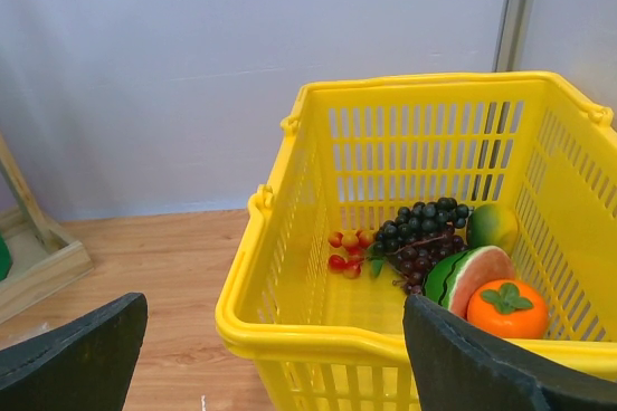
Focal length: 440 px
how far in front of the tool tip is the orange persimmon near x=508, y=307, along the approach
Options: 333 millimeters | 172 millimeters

172 millimeters

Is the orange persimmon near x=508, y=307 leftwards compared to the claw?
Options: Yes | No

No

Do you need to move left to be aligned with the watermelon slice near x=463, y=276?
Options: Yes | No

No

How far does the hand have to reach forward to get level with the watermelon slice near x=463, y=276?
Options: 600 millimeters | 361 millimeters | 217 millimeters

217 millimeters

